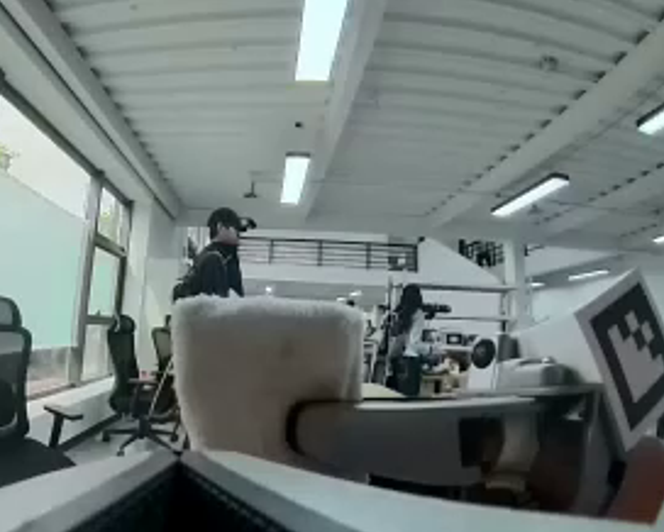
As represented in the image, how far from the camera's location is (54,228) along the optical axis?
7.794 feet

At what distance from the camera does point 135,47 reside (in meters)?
2.006

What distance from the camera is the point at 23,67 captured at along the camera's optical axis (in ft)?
5.018

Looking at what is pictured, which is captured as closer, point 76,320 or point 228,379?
point 228,379

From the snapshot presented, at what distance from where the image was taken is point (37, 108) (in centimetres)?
195.6

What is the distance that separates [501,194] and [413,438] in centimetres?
489.1

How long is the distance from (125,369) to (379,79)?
300.0 centimetres

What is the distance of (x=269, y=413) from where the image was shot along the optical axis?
16.0cm

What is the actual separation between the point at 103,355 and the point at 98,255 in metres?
1.144

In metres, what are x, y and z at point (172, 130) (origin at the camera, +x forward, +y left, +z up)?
(3.126, 1.410, 1.308)

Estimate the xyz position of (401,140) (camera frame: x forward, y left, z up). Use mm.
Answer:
(3563, -682, 1148)

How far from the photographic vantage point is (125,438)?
2649 millimetres

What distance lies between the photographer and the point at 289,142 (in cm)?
352.8

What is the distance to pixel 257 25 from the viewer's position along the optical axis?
203.0cm

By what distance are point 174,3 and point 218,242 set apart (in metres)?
1.445

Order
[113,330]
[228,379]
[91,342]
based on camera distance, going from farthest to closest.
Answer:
[91,342] > [113,330] > [228,379]

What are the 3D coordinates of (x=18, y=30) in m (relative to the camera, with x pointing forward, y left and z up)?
(1.329, 1.579, 1.389)

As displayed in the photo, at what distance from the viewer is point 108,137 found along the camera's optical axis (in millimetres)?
2687

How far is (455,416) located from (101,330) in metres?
4.036

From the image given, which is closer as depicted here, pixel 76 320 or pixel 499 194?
pixel 76 320

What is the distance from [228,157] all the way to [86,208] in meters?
1.586

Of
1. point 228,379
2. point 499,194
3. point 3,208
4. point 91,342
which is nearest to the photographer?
point 228,379

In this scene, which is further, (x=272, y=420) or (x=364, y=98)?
(x=364, y=98)
